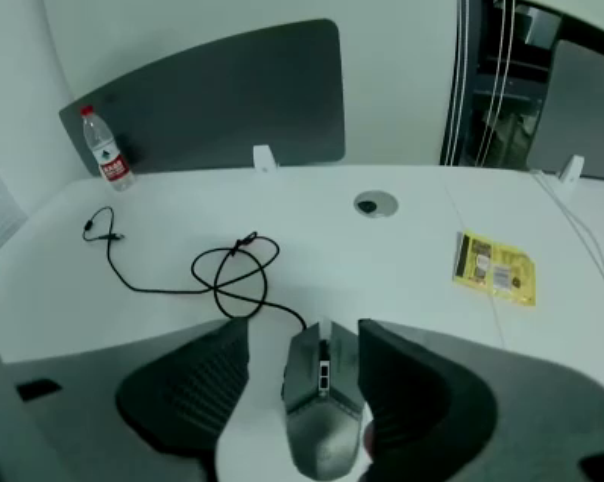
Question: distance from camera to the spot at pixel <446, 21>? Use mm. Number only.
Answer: 292

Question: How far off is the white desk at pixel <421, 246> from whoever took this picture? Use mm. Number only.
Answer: 266

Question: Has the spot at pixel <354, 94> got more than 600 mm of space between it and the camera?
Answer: No.

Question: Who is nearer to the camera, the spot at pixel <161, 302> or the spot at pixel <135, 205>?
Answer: spot at pixel <161, 302>

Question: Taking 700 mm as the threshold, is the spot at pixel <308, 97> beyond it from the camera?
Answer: No.

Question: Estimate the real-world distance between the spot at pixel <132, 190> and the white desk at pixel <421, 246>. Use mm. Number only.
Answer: 621

